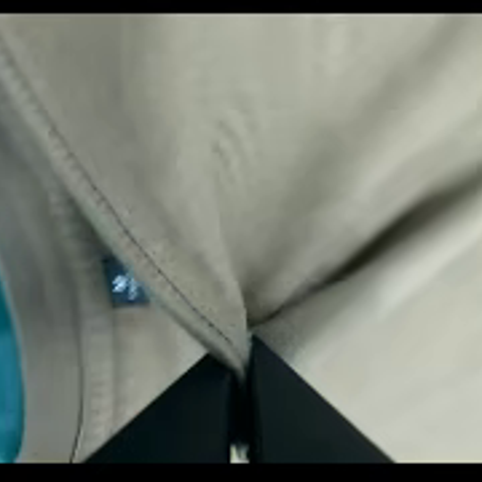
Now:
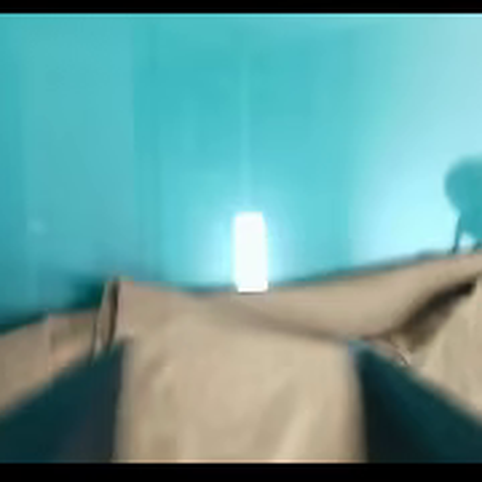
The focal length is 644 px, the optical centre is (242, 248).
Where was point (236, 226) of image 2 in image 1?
out of view
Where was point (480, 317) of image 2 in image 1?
out of view
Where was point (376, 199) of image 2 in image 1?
out of view
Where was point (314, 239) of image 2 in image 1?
out of view
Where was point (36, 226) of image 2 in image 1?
out of view
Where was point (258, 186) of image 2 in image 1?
out of view
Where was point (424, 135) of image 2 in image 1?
out of view
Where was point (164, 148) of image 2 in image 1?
out of view
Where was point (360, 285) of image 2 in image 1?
out of view
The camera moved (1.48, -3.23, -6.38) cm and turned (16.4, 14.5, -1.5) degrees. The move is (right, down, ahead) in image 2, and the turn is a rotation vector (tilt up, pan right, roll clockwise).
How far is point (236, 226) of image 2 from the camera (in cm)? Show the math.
In image 1: out of view, so can't triangulate
Depth ≈ 33.5 cm
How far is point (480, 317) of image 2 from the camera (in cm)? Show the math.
In image 1: out of view, so can't triangulate
Depth ≈ 49.1 cm
